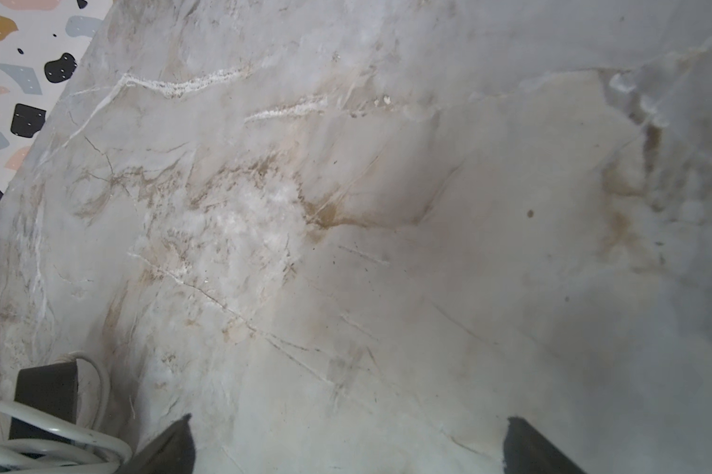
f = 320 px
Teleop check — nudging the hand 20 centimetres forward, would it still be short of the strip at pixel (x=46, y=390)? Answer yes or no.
no
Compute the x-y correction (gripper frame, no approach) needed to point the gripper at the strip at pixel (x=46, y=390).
21.0 centimetres to the left / 8.7 centimetres down
